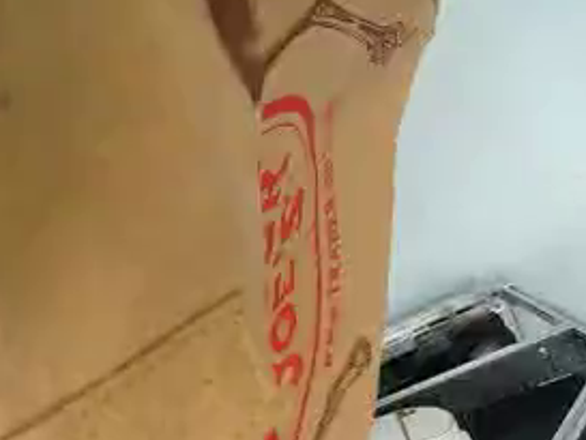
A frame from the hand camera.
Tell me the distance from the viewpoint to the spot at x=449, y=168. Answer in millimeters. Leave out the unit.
985

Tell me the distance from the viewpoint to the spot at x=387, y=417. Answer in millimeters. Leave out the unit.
613

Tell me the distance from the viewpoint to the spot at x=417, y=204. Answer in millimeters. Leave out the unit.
989

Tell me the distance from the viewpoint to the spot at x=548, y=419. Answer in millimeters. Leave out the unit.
623

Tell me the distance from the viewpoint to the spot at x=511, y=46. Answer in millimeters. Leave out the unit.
972

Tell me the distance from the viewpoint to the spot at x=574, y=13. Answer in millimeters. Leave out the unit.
972

